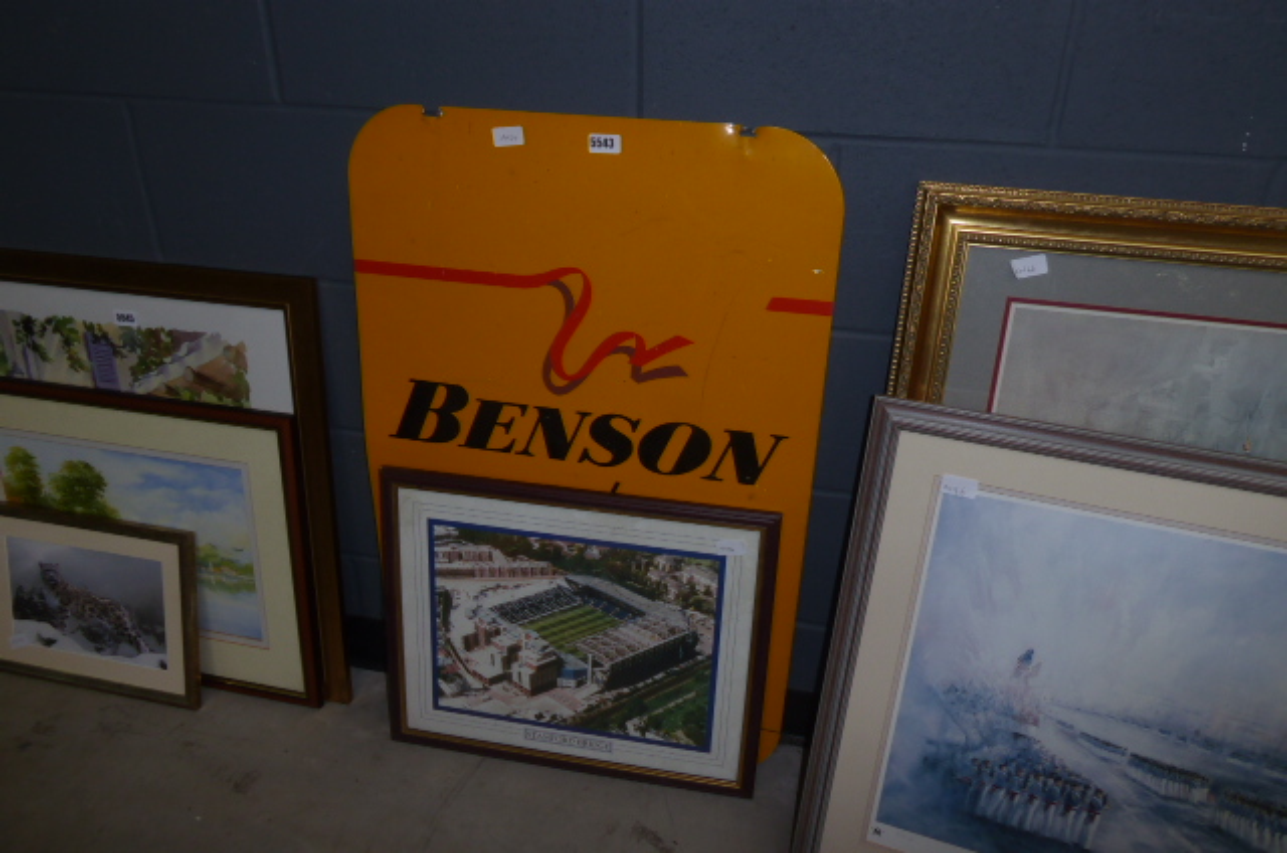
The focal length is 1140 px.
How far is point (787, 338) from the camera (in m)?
1.362
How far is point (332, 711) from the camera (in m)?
1.663
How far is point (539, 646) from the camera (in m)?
1.532
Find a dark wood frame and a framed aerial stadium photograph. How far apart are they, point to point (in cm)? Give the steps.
Dark wood frame: pixel (610, 507), depth ≈ 145.1 cm
Framed aerial stadium photograph: pixel (578, 626), depth ≈ 151.8 cm
Difference in the image plane ≈ 17.0 cm
Depth difference = 151.8 - 145.1 = 6.7 cm
Straight-line distance = √(difference in the image plane² + depth difference²) = √(17.0² + 6.7²) = 18.3 cm
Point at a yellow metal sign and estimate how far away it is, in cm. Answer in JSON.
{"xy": [604, 312], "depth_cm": 138.9}
